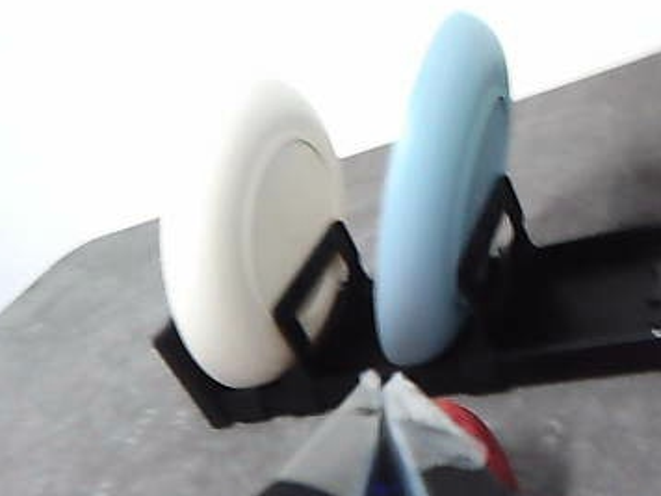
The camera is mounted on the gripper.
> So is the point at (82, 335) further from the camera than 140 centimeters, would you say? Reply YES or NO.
NO
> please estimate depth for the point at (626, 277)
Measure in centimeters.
48.0 centimeters or so.
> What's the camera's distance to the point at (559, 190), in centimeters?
Looks like 62.2 centimeters.
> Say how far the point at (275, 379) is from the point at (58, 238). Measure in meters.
Roughly 0.687 meters in a straight line.
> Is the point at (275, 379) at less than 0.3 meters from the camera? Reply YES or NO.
NO
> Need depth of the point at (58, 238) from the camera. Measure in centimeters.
Roughly 113.2 centimeters.
